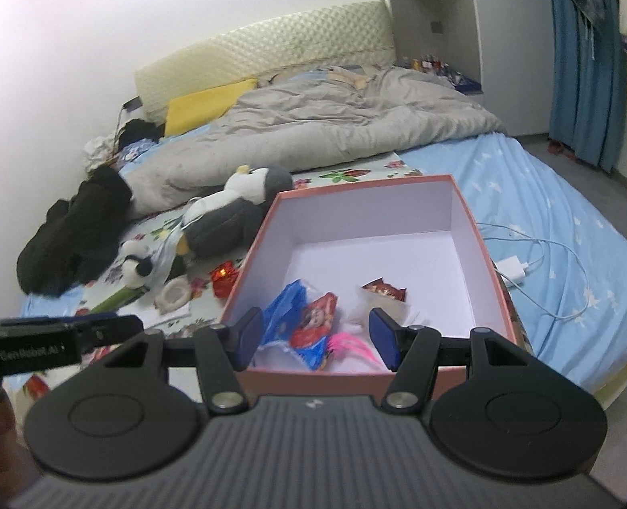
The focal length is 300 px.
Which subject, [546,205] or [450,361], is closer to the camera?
[450,361]

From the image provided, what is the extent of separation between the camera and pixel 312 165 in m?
0.78

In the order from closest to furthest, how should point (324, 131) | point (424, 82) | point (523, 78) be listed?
1. point (324, 131)
2. point (424, 82)
3. point (523, 78)

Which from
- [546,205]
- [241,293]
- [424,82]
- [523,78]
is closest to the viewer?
[241,293]

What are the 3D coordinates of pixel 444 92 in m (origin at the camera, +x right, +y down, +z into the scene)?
(0.508, -0.622, 0.951)

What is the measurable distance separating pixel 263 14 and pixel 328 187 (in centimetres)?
182.9

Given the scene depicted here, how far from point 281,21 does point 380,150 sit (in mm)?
1480

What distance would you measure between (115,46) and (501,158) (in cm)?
248.4

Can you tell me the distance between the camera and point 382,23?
150.9cm

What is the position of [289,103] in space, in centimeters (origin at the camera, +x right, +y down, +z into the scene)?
(-9.5, -58.0, 103.8)

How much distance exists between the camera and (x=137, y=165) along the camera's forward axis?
1398 mm

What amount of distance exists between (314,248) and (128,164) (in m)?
1.54

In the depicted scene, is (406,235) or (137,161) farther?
(137,161)

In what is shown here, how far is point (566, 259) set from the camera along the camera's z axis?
377 mm

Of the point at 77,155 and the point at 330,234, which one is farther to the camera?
the point at 77,155

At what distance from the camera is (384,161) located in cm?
75.5

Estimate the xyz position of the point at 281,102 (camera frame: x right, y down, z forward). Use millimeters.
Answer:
(-128, -593, 1056)

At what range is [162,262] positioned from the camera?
533mm

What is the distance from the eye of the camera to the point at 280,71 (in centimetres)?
170.9

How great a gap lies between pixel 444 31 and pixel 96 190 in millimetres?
2280

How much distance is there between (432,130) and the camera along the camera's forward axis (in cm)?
75.7

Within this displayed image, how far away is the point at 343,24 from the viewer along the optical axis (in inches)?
59.56

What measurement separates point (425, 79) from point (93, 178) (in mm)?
1336
